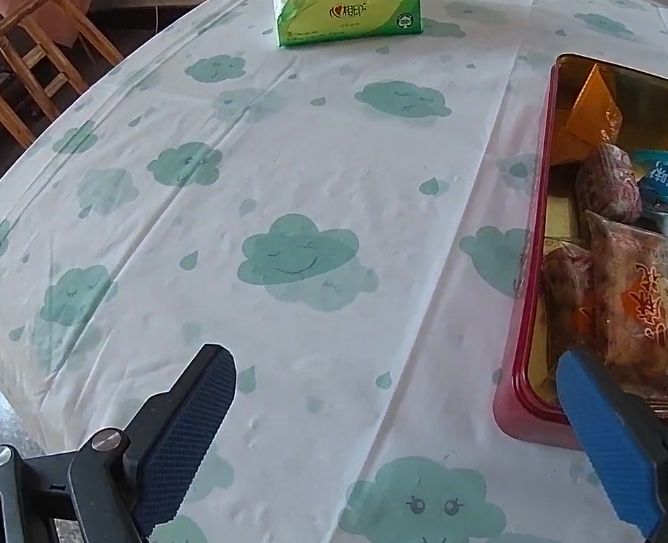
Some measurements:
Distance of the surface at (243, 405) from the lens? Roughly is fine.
8 in
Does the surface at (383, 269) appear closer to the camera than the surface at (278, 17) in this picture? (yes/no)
yes
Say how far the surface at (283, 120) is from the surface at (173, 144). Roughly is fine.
4 in
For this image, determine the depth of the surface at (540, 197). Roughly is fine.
7 in
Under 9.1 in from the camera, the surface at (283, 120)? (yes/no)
no
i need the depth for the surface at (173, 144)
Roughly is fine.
12 in
